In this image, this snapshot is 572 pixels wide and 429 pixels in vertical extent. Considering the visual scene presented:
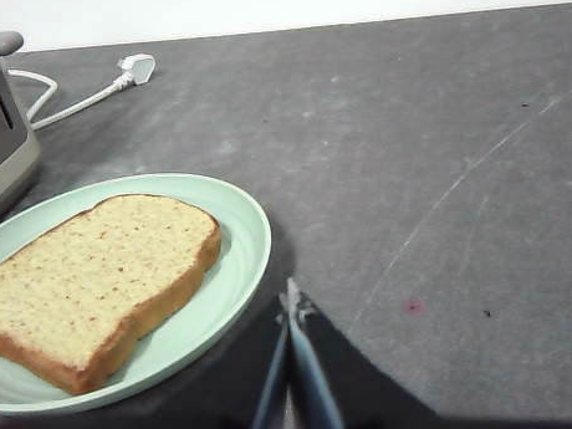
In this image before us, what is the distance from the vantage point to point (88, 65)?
737 millimetres

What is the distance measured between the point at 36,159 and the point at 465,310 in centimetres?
35.0

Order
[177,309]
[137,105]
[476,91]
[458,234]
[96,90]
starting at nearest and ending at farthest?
1. [177,309]
2. [458,234]
3. [476,91]
4. [137,105]
5. [96,90]

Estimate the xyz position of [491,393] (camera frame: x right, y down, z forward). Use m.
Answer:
(0.089, 0.077, 0.244)

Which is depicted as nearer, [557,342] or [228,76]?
[557,342]

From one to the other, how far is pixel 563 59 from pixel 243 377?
1.779 ft

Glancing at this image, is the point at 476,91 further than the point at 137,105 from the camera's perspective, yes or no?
No

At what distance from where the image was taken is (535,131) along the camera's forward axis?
42.2 cm

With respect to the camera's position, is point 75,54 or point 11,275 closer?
point 11,275

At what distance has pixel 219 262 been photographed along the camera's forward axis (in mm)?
345

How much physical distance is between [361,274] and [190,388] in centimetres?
24.0

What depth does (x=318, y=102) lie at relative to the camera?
0.531 m

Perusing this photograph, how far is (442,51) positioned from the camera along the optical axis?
1.945 feet

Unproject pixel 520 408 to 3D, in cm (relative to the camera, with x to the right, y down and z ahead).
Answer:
(9.8, 8.1, 23.7)

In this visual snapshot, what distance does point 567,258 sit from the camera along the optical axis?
30.5 centimetres

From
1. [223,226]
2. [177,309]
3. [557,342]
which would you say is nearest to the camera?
[557,342]

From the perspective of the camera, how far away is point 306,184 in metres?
0.410

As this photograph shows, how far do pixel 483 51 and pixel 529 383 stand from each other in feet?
1.380

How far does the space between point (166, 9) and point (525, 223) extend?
59.2 cm

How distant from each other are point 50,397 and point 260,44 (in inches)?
21.39

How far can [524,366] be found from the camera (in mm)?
253

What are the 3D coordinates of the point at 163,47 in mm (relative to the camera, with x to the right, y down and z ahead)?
(-166, -227, 759)

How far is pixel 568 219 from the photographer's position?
332 mm
